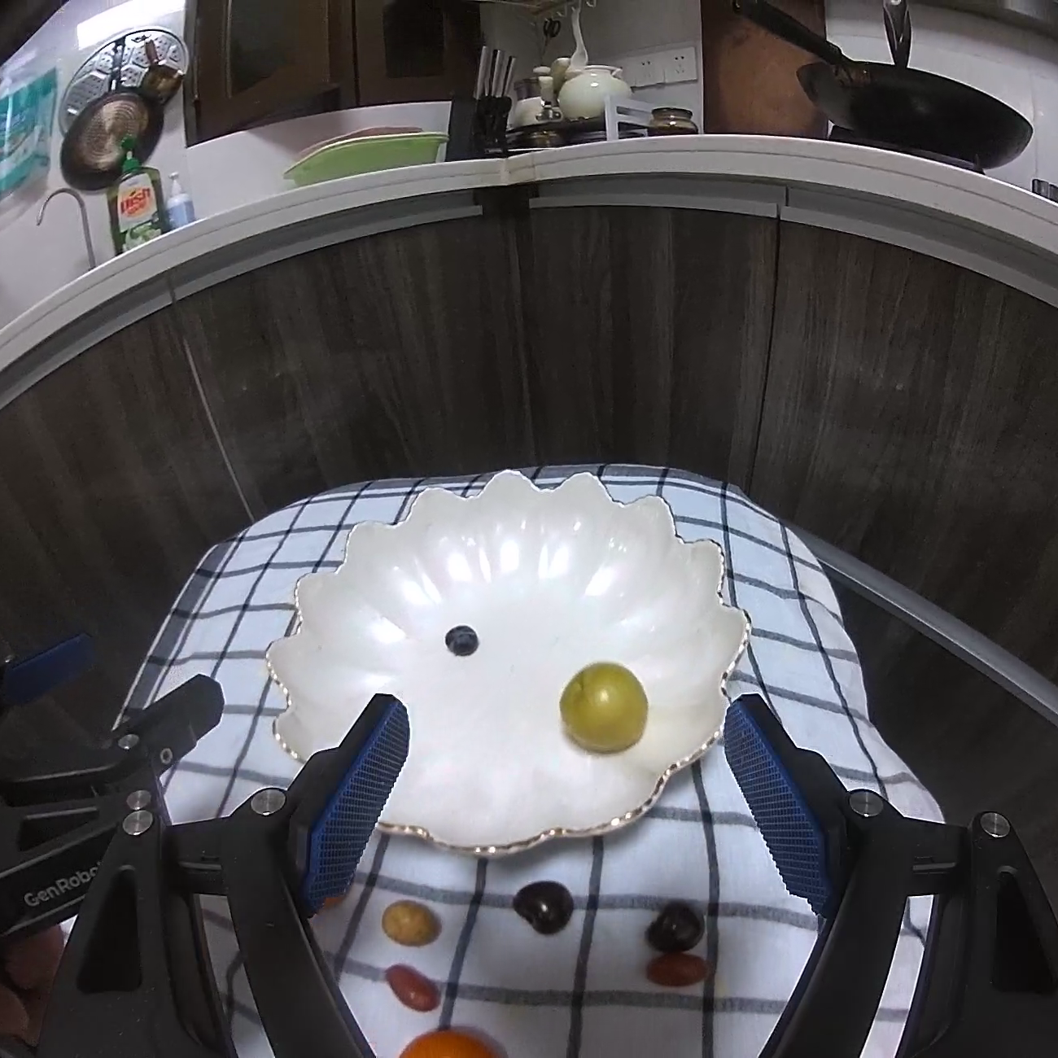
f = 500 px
Which one is farther, camera-wise: the green plum or the white scalloped bowl?
The white scalloped bowl.
Estimate the green plum's real width, not how big it looks in the image. A rough figure will do. Don't use digits.
Five centimetres.
Where along the depth axis is the small yellow fruit, counting from the camera? A rough figure will do. Don't use digits.
Eighteen centimetres.
Any idea how far the small yellow fruit at pixel (411,923) is from the white scalloped bowl at pixel (509,529)? A rough figure will do. Don't use digits.
Twenty-eight centimetres.
Looking at this photo, what's the depth of the blueberry? A rough figure will do. Don't use digits.
Thirty-three centimetres.
